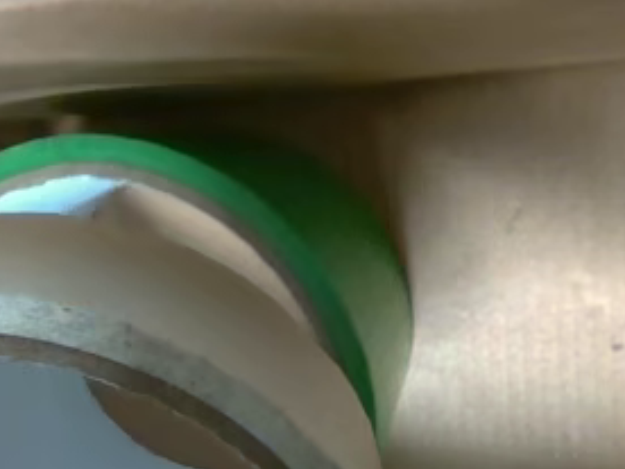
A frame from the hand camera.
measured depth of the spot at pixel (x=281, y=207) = 11.6cm
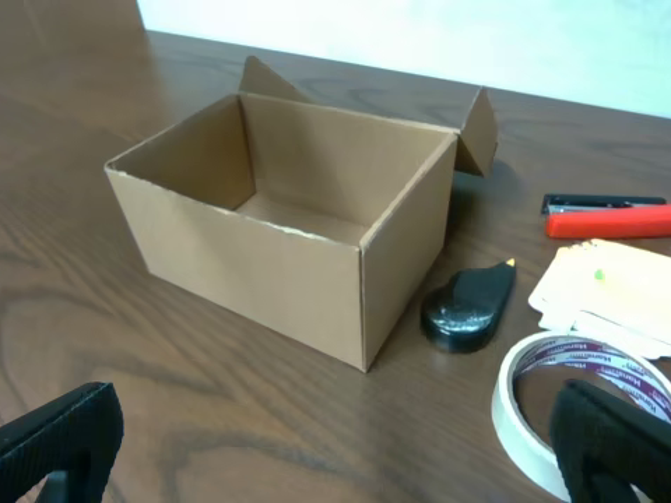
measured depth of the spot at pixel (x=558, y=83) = 55.9cm
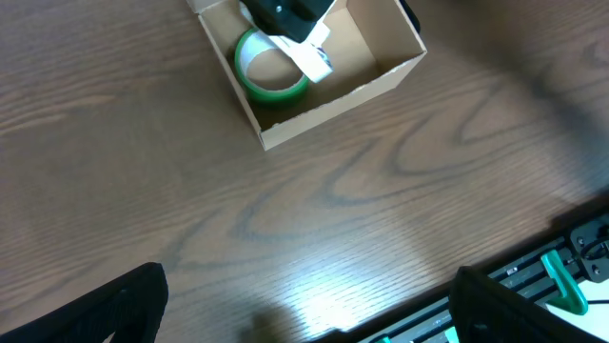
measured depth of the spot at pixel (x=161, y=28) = 39.9cm
